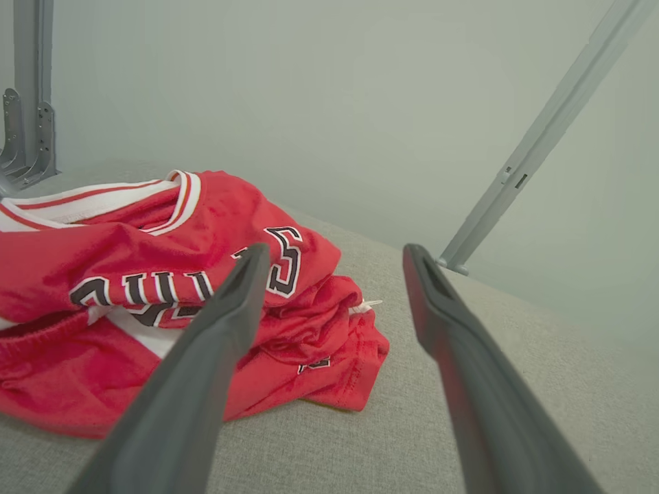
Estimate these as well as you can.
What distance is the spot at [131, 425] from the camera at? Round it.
Approximately 0.06 m
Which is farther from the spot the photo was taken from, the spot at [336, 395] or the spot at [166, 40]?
The spot at [166, 40]
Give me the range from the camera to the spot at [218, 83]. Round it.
Approximately 0.66 m
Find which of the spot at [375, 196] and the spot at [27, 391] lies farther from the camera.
The spot at [375, 196]
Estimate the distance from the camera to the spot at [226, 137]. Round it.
Approximately 0.72 m
